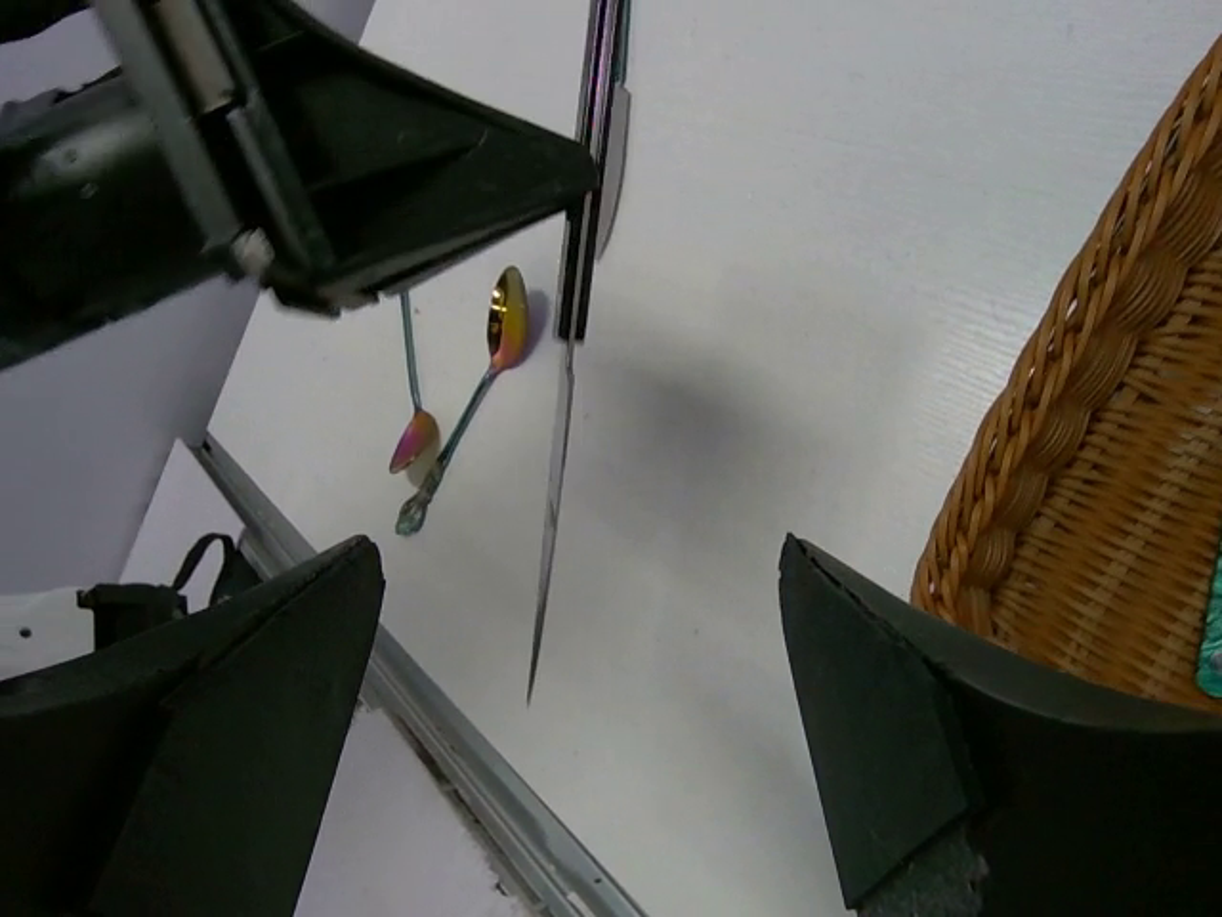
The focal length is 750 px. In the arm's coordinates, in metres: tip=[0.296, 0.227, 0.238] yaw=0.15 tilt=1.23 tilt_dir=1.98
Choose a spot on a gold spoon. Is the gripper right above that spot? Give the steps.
Gold spoon: at (506, 314)
Spot straight below the gripper: (900, 617)
Offset right in the picture ≈ -0.214 m
Offset up in the picture ≈ 0.194 m
Picture right, in the arm's axes = (cos(yaw), sin(yaw)) = (cos(0.15), sin(0.15)) = (0.989, 0.149)
Picture up, in the arm's axes = (-sin(yaw), cos(yaw)) = (-0.149, 0.989)
Move = offset right × picture right + offset up × picture up = -0.214 × (0.989, 0.149) + 0.194 × (-0.149, 0.989) = (-0.241, 0.160) m
Target = tip + move = (0.296, 0.227) + (-0.241, 0.160) = (0.055, 0.387) m
Length of the move = √((-0.241)² + 0.160²) = 0.289 m
Lined up (within 0.02 m)? 0.289 ≥ 0.02, so no
